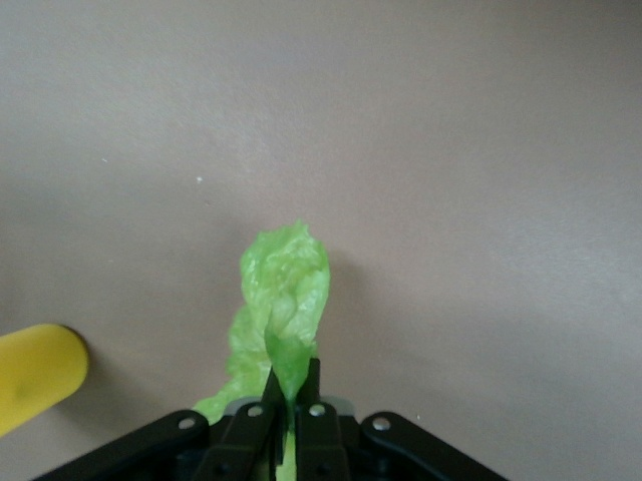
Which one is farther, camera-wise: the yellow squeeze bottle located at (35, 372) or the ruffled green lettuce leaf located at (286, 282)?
I think the yellow squeeze bottle.
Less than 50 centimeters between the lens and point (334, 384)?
Yes.
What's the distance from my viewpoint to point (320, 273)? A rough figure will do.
Looks like 14 centimeters.
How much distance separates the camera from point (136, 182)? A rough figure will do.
The depth is 23 centimeters.
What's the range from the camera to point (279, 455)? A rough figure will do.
Somewhere near 12 centimeters.
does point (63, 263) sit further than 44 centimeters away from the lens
No.
